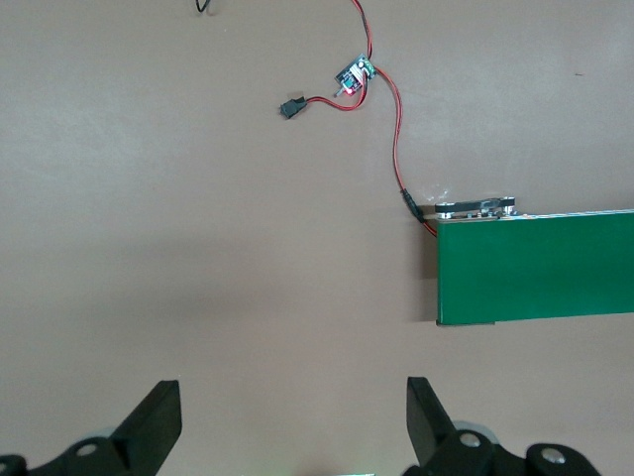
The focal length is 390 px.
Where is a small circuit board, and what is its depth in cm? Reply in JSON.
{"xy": [351, 76], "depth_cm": 54.6}
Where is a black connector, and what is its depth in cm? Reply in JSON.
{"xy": [293, 106], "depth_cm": 55.0}
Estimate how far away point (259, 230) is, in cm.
59.8
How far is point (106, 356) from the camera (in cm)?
63.9
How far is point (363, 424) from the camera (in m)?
0.667
